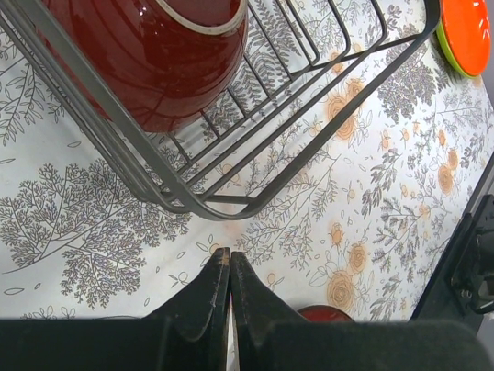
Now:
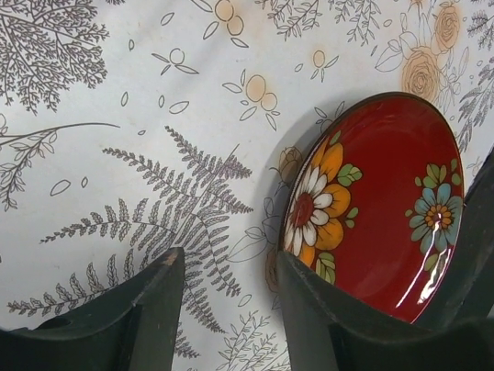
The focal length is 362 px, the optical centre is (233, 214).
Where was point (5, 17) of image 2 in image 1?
[92, 254]
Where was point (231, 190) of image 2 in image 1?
hidden
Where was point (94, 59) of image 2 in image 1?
[134, 277]
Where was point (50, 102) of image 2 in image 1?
[103, 302]
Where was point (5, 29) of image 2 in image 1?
[91, 260]
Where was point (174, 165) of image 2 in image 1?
hidden
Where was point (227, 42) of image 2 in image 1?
hidden
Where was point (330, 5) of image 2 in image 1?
[280, 247]
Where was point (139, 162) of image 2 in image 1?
hidden
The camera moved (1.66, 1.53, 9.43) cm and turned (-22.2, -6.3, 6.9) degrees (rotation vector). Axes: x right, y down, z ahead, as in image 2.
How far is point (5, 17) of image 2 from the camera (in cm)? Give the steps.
Same point in image 1: (92, 254)
Lens distortion: small
Without the rotation = (92, 254) rotated by (22.2, 6.3, -6.9) degrees = (131, 127)
Parallax in x = 131 - 5 = 126 px
Pixels from centre = 131 - 233 = -102 px
Depth = (focal length × move right - pixels from centre × move ahead) / parallax = (362 × 1.66 - (-102) × 9.43) / 126 = (600.92 - (-961.86)) / 126 = 1562.78 / 126 = 12.4 cm
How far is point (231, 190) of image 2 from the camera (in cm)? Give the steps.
Same point in image 1: hidden, so can't triangulate
Estimated depth ≈ 17.9 cm
